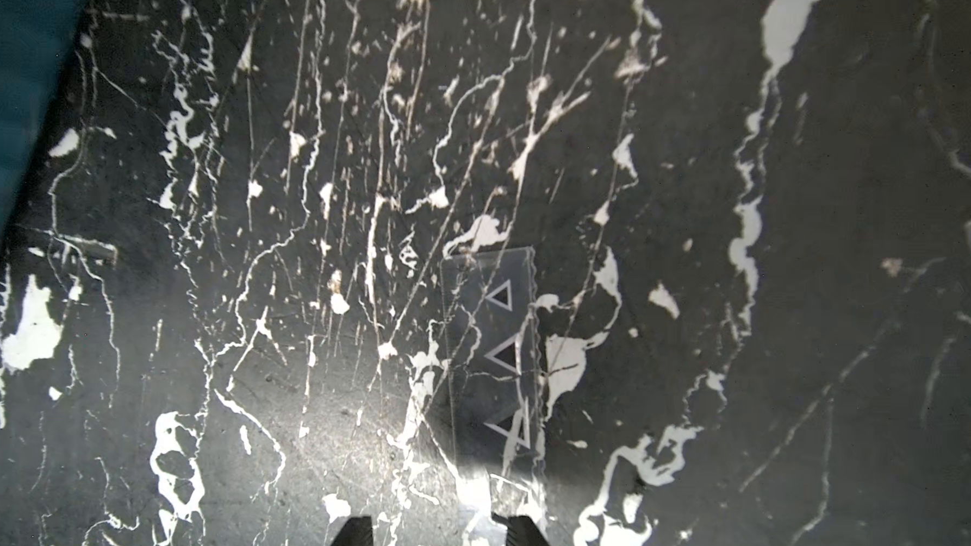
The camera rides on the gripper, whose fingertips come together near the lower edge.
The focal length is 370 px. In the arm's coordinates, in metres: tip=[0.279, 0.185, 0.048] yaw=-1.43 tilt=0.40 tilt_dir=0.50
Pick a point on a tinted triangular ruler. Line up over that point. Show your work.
Tinted triangular ruler: at (500, 298)
Spot straight below the gripper: (470, 466)
Error right in the image ~ 0.009 m
Error up in the image ~ 0.057 m
Image right, in the arm's axes = (cos(yaw), sin(yaw)) = (cos(-1.43), sin(-1.43)) = (0.140, -0.990)
Image up, in the arm's axes = (-sin(yaw), cos(yaw)) = (0.990, 0.140)
Move = error right * image right + error up * image up = 0.009 * (0.140, -0.990) + 0.057 * (0.990, 0.140) = (0.058, -0.001) m
Target = tip + move = (0.279, 0.185) + (0.058, -0.001) = (0.337, 0.184) m
Distance to move = sqrt(0.058**2 + (-0.001)**2) = 0.058 m
Already lined up (within 0.02 m)? 0.058 >= 0.02, so no
